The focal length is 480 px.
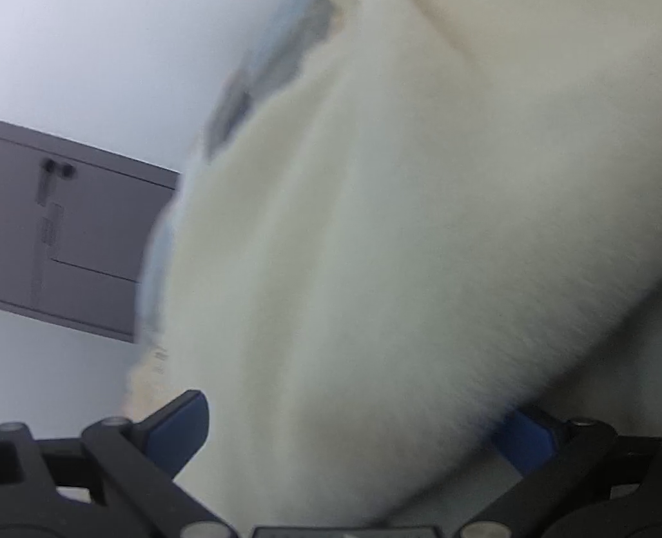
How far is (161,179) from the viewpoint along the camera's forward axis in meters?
1.483

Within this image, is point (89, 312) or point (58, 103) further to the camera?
point (89, 312)

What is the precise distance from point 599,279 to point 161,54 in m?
1.312

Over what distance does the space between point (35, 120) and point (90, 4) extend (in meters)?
0.423

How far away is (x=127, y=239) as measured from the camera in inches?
65.46

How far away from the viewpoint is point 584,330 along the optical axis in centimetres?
10.2

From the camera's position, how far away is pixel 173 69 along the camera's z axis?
1.199 metres

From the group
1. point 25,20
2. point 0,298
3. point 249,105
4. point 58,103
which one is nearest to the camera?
point 249,105

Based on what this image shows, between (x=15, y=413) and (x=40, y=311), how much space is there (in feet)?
1.617

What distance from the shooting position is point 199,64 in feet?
3.932

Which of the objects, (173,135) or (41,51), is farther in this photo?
(173,135)

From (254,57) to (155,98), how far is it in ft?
2.304

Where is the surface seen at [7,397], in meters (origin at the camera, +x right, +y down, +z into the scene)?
(-1.363, 0.519, 1.644)

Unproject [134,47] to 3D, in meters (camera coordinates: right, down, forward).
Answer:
(-0.528, -0.595, 1.123)

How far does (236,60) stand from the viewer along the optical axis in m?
1.209

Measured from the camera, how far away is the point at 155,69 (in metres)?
1.187

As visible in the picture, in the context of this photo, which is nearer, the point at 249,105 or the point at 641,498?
the point at 641,498

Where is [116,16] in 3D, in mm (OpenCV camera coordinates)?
(-558, -659, 1045)

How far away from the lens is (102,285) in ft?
6.023

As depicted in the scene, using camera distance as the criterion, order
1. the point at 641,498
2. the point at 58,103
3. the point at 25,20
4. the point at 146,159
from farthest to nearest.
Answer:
the point at 146,159 > the point at 58,103 > the point at 25,20 > the point at 641,498

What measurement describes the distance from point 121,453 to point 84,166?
155.9 cm

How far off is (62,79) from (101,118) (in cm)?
17.6

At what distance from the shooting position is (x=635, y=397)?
0.114 meters
